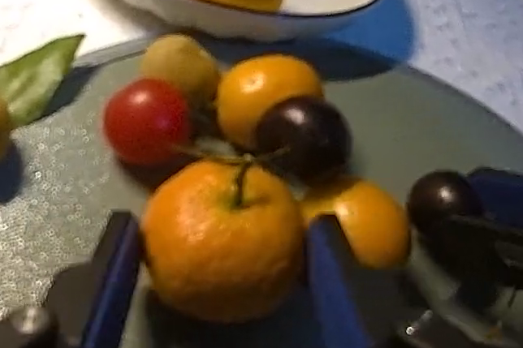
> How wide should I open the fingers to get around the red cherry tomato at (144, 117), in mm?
26 mm wide.
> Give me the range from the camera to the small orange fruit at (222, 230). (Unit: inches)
4.3 in.
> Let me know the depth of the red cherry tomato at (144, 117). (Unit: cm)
14.5 cm or so.
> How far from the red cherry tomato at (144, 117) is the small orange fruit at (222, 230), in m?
That's roughly 0.048 m.
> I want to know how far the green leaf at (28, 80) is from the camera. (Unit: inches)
Depth: 6.5 in.
